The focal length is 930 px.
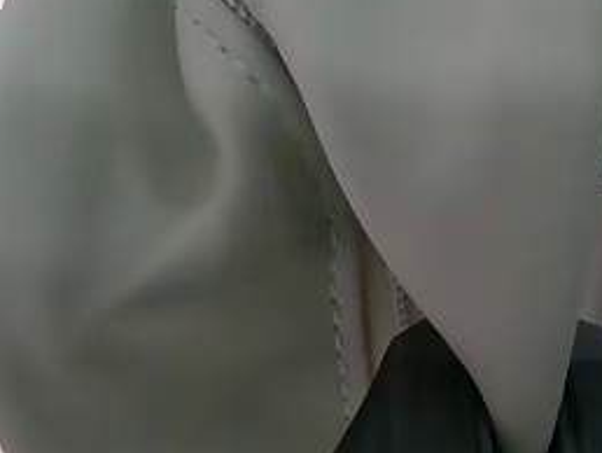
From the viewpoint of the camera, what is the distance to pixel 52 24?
102 mm

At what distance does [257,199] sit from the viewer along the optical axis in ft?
0.280

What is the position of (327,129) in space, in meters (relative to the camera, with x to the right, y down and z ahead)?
(0.002, -0.008, 0.076)

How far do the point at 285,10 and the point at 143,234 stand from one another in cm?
2.5

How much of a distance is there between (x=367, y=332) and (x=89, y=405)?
0.030 metres

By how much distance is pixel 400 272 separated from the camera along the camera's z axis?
0.074m

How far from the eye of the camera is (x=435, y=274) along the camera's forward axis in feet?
0.234

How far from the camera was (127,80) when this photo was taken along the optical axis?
0.322 ft

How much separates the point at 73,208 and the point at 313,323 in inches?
1.07

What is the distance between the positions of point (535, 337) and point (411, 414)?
0.012 meters

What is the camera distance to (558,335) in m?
0.070

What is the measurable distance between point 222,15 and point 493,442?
1.89 inches

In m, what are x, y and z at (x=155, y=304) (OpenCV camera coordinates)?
(-0.014, 0.008, 0.091)

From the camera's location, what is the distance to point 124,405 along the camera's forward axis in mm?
99

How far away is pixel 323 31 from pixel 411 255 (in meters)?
0.021

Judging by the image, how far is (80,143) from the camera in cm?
9.7

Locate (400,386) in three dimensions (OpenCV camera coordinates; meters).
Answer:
(0.008, 0.013, 0.077)

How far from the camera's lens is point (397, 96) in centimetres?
7.3
